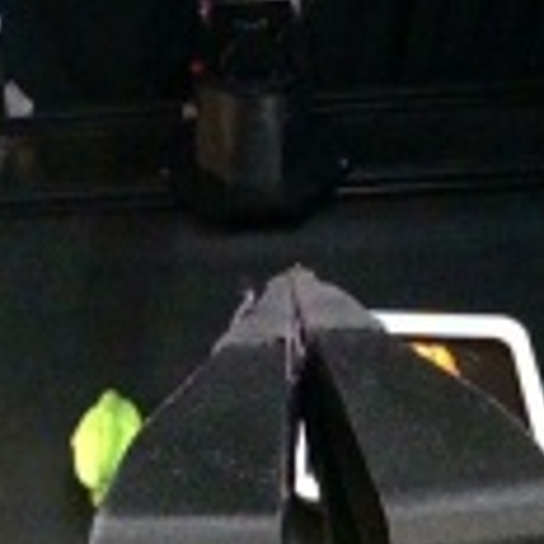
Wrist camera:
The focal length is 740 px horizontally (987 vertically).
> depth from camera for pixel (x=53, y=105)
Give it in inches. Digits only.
40.5
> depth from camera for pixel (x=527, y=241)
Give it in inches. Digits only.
31.9
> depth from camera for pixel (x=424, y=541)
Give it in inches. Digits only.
2.9
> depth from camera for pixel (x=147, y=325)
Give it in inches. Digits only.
28.0
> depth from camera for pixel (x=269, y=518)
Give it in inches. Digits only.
3.0
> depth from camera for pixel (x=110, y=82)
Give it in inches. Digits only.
40.1
